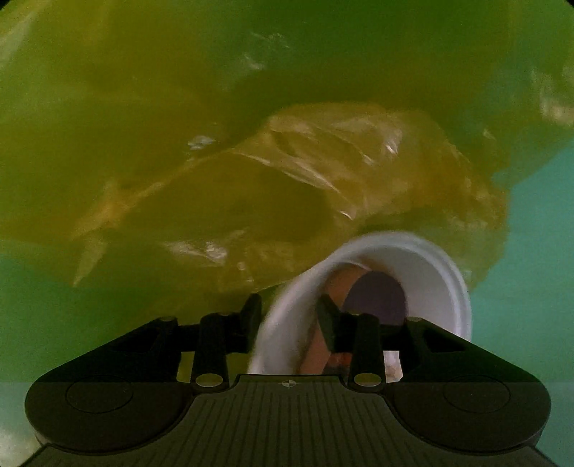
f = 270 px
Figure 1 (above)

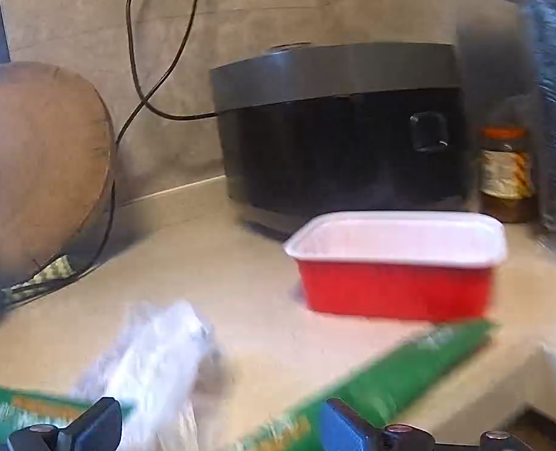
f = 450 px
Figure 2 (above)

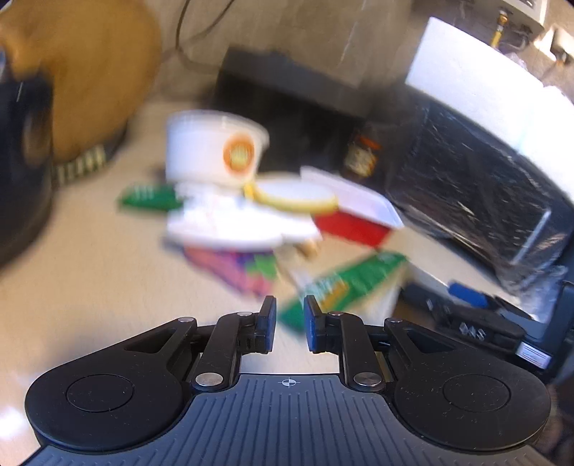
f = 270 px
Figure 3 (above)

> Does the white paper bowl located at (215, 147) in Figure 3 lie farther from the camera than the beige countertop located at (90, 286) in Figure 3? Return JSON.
{"value": true}
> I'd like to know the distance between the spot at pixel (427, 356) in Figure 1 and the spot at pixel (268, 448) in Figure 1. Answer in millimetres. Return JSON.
{"value_mm": 47}
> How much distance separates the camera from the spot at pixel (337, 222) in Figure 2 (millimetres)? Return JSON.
{"value_mm": 428}
